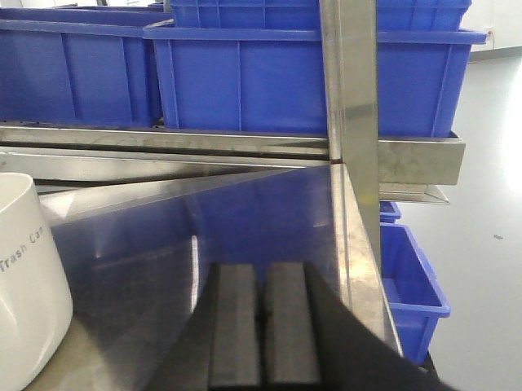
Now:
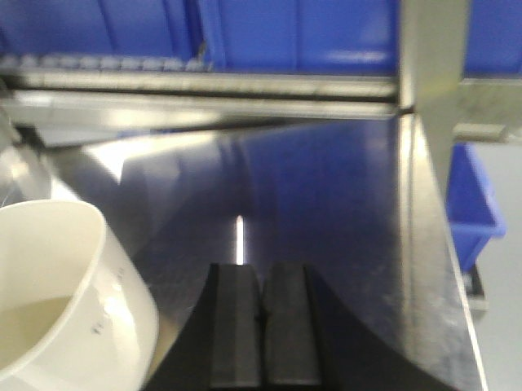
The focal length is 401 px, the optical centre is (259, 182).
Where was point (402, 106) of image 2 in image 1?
[332, 158]
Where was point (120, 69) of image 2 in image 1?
[78, 128]
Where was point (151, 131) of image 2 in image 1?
[102, 185]
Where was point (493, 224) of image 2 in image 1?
[438, 304]
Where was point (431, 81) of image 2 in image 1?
[354, 135]
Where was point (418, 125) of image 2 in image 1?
[346, 172]
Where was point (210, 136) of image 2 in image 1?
[159, 185]
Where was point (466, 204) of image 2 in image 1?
[413, 292]
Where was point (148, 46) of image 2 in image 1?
[110, 118]
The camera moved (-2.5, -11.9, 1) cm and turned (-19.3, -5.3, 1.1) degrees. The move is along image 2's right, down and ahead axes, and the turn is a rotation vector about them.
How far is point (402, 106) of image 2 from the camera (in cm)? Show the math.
Match in image 1: (332, 158)
Lens distortion: small
With the camera's turn undone = (332, 158) rotated by (19.3, 5.3, -1.1) degrees = (377, 10)
Parallax in y = 10 - 106 = -96 px
Pixels from centre = 10 - 182 = -172 px
Depth = (focal length * move down - pixels from centre * move ahead) / parallax = (401 * (-11.9) - (-172) * 1) / (-96) = (-4771.9 - (-172)) / (-96) = -4599.9 / (-96) = 47.9 cm
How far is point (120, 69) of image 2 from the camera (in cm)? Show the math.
Match in image 1: (78, 128)
Lens distortion: small
With the camera's turn undone = (78, 128) rotated by (19.3, 5.3, -1.1) degrees = (102, -13)
Parallax in y = -13 - 69 = -82 px
Pixels from centre = -13 - 182 = -195 px
Depth = (focal length * move down - pixels from centre * move ahead) / parallax = (401 * (-11.9) - (-195) * 1) / (-82) = (-4771.9 - (-195)) / (-82) = -4576.9 / (-82) = 55.8 cm
